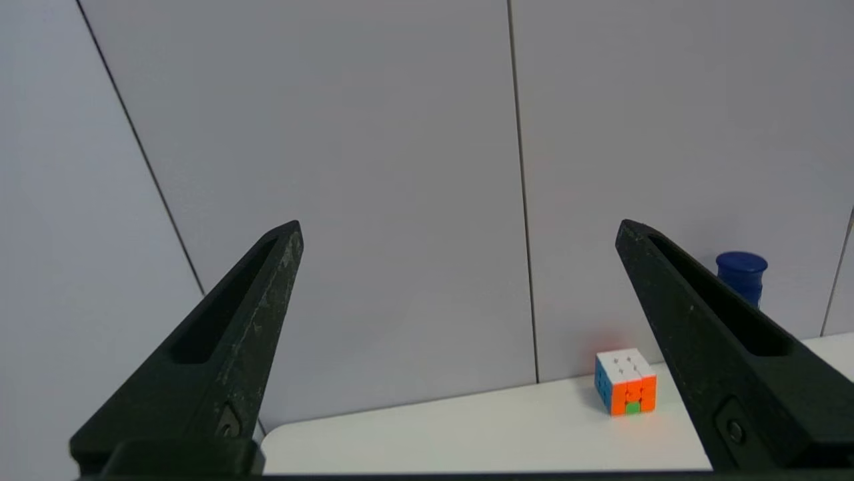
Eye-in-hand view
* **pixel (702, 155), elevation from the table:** 295 mm.
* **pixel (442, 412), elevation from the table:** 0 mm.
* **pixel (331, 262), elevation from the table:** 248 mm.
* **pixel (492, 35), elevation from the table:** 463 mm.
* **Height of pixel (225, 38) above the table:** 508 mm.
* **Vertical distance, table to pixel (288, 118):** 422 mm.
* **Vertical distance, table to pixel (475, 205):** 286 mm.
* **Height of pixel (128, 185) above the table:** 392 mm.
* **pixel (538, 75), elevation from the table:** 416 mm.
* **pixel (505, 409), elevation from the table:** 0 mm.
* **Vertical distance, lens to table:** 451 mm.
